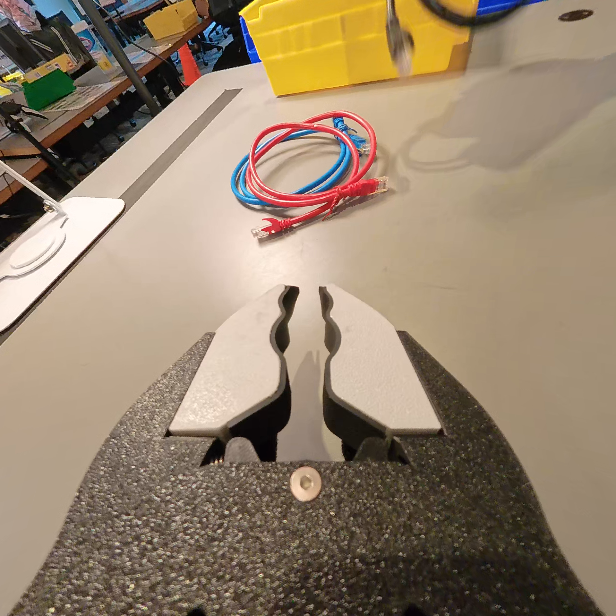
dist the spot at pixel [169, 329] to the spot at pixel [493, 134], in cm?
around 36.1 cm

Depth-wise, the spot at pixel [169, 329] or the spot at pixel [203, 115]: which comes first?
the spot at pixel [169, 329]

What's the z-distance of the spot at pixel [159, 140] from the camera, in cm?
around 47.2 cm

